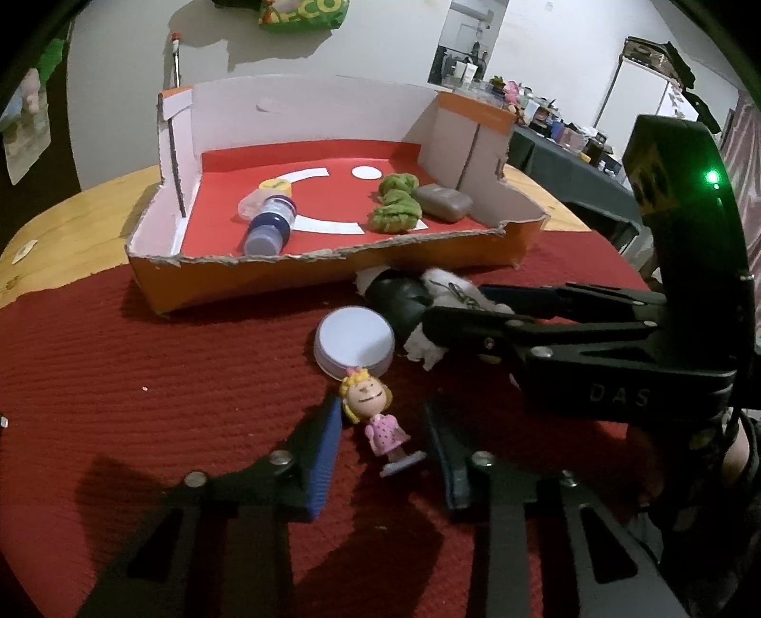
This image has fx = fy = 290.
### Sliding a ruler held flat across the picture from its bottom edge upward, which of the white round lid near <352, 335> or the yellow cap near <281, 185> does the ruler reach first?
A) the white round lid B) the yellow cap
A

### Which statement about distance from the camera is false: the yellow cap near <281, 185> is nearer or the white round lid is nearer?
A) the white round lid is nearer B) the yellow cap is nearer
B

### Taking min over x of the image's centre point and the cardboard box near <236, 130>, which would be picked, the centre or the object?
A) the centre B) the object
B

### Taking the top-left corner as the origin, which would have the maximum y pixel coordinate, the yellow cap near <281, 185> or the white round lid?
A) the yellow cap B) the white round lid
B

